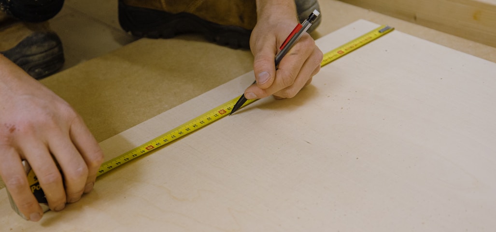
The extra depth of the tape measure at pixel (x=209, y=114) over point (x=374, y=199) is 14.0 cm.
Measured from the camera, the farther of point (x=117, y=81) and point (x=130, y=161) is point (x=117, y=81).
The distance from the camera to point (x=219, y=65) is 108.6 cm.
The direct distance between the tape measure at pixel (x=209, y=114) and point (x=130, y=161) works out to 12.6 cm.
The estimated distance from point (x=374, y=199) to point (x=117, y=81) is 47.8 cm.
